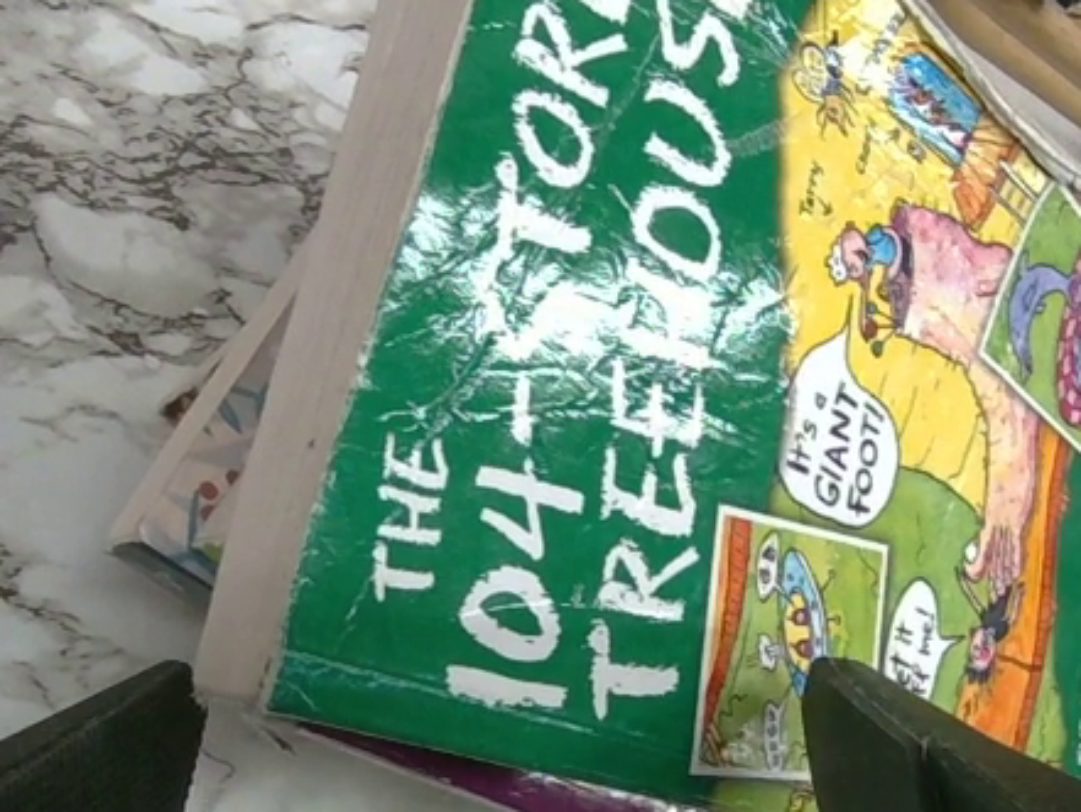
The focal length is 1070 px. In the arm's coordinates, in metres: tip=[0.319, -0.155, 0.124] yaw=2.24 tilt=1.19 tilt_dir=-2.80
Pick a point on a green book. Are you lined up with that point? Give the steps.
Green book: pixel (753, 388)
Going straight down, the gripper lands at: (500, 682)
Offset right in the image ≈ 0.024 m
Offset up in the image ≈ 0.041 m
Image right, in the arm's axes = (cos(yaw), sin(yaw)) = (cos(2.24), sin(2.24)) = (-0.620, 0.784)
Image up, in the arm's axes = (-sin(yaw), cos(yaw)) = (-0.784, -0.620)
Move = offset right × image right + offset up × image up = 0.024 × (-0.620, 0.784) + 0.041 × (-0.784, -0.620) = (-0.047, -0.007) m
Target = tip + move = (0.319, -0.155) + (-0.047, -0.007) = (0.272, -0.162) m
Distance to move = √((-0.047)² + (-0.007)²) = 0.048 m
Lined up (within 0.02 m)? 0.048 ≥ 0.02, so no
